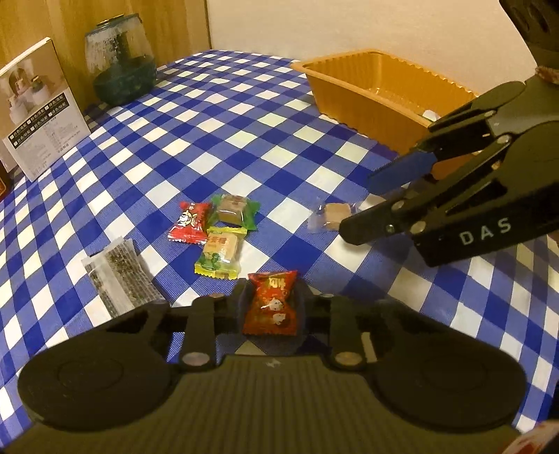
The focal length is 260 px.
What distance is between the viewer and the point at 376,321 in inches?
3.25

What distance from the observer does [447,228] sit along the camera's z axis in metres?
0.081

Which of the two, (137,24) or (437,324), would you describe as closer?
(437,324)

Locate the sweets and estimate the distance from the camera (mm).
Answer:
(223,238), 186 mm

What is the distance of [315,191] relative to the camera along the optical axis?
22.9cm

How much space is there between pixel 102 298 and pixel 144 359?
131 mm

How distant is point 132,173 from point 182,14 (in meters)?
0.481

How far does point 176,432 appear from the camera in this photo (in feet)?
0.116

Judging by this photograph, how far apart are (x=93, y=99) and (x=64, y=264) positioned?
15.95 inches

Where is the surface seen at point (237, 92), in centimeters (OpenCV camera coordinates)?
(-5.4, -19.9, 36.9)

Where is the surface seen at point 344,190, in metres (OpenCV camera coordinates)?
(0.065, -0.028, 0.229)

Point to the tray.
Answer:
(367, 87)

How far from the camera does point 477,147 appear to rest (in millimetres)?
117

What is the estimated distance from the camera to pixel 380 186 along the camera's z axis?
178 mm

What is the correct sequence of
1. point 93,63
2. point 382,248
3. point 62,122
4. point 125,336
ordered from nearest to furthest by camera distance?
point 125,336
point 382,248
point 62,122
point 93,63

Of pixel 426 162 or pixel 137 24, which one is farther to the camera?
pixel 137 24

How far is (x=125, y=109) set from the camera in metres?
0.368

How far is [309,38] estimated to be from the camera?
422 millimetres

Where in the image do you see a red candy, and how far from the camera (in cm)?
[271, 303], 14.2 cm

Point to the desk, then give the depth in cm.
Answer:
(244,115), 32.0 cm

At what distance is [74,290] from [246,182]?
0.618 feet
